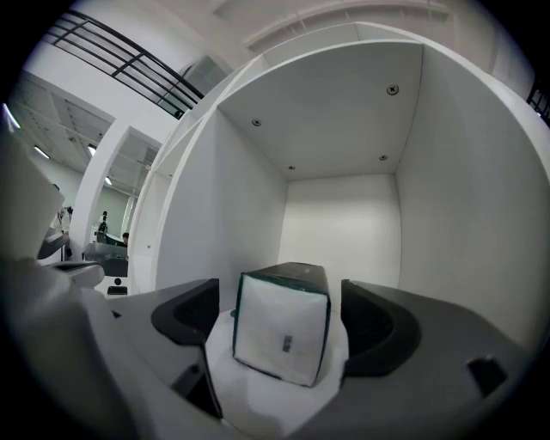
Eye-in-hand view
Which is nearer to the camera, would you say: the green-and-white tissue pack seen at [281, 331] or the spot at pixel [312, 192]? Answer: the green-and-white tissue pack seen at [281, 331]
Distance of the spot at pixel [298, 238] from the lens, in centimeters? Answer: ~29 cm
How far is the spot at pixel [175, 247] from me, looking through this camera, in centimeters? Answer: ~12 cm
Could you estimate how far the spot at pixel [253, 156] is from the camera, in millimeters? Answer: ~215 mm
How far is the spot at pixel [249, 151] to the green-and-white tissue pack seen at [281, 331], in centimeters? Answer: ~24 cm
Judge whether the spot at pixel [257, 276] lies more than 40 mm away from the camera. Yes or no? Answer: yes
